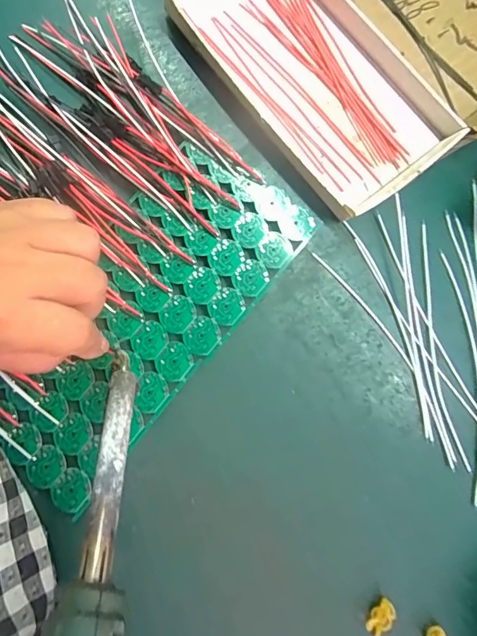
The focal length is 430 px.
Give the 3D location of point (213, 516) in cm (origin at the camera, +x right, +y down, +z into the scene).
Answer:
(-1.8, 10.5, 27.5)

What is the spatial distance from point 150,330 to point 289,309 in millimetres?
85

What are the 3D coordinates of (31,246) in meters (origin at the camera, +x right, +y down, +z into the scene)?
(-0.098, -0.035, 0.189)

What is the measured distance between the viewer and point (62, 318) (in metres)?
0.193

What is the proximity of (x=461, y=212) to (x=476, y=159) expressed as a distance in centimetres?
3.6

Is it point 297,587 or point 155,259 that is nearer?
point 155,259

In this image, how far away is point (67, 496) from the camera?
0.252 meters

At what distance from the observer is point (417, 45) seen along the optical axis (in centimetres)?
27.0

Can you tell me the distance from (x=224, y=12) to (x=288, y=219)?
0.480 ft

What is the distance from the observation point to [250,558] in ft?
0.916

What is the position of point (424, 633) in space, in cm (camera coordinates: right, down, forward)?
(9.3, 15.8, 29.1)

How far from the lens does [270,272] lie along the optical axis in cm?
26.2

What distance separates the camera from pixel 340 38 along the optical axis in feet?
0.875

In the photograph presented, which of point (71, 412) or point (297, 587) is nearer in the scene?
point (71, 412)

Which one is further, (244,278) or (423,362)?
(423,362)

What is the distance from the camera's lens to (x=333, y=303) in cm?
27.8

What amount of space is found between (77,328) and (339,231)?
168 millimetres

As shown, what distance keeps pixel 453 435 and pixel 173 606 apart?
182mm

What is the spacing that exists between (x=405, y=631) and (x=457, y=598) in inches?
1.32

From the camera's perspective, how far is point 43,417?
24.9 cm

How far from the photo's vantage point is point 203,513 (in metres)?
0.274
